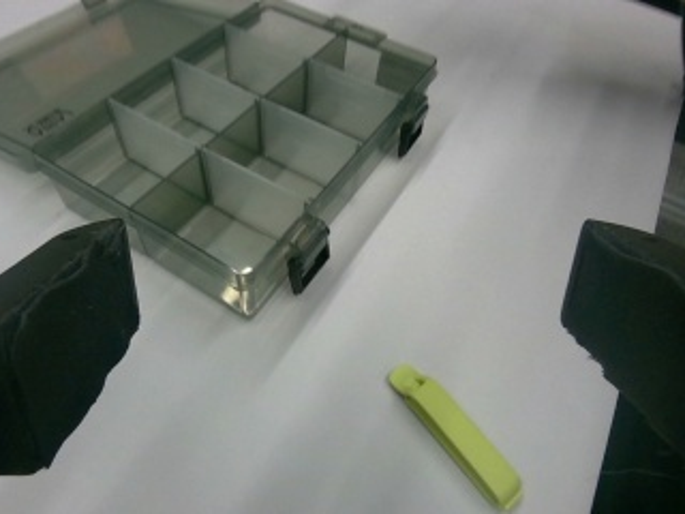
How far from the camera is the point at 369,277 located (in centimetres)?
24.0

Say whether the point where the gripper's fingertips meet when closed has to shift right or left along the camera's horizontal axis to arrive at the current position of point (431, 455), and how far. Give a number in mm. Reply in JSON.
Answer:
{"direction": "right", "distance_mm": 33}

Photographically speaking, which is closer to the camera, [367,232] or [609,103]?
[367,232]

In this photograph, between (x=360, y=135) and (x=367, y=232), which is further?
(x=360, y=135)

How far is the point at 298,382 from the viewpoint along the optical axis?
0.203 m

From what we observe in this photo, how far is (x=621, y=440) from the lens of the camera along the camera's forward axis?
8.08 inches

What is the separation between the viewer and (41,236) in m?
0.231

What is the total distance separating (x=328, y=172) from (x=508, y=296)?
0.382ft

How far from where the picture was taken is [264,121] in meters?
0.259

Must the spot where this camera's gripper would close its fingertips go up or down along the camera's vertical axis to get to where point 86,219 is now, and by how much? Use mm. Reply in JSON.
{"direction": "up", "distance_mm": 22}

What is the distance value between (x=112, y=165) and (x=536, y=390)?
0.253 m

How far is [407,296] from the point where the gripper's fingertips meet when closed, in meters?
0.129

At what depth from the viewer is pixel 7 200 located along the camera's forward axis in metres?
0.242

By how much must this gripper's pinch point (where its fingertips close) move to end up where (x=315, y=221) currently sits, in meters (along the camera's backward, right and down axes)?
(-0.099, -0.016, -0.018)

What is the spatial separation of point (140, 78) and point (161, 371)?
0.525 feet

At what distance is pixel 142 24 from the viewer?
355 millimetres

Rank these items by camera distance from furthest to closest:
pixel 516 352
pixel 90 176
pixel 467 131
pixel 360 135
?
pixel 467 131 > pixel 360 135 > pixel 90 176 > pixel 516 352

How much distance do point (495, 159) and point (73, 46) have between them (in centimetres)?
31.1

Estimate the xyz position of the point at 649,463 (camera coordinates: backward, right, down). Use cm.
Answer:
(-20.1, 12.9, 8.7)

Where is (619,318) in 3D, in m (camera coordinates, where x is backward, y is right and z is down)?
(-0.080, 0.046, 0.010)

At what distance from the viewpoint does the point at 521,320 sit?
0.235 metres

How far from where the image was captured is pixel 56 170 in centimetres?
20.4

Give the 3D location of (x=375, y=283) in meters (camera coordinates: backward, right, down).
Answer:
(-0.238, 0.017, 0.014)

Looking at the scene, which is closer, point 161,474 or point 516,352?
point 161,474

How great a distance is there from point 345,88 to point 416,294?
131 millimetres

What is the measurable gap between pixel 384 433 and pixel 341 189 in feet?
0.372

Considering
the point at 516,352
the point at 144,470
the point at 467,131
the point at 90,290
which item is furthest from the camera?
the point at 467,131
